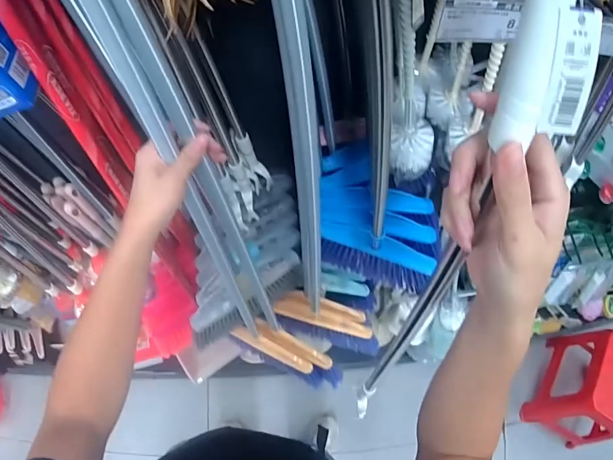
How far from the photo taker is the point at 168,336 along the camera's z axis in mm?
976

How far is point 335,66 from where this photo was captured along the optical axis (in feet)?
2.371

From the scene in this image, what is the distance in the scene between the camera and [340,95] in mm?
804

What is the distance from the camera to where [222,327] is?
999 mm

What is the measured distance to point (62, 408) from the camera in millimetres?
358

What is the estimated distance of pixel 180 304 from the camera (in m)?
0.961

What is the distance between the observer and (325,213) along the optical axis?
84.9cm

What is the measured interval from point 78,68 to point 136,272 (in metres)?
0.302

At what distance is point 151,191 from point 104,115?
0.762 ft

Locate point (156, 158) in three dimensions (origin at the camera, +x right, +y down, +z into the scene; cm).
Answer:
(-15.7, -7.9, 41.2)

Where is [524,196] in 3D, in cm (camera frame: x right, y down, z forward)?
(11.6, -1.9, 19.4)

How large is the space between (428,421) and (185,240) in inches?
28.68

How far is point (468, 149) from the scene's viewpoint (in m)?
0.222

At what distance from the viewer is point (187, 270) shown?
931 mm

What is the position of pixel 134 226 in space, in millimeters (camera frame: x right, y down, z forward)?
(-180, -4, 406)
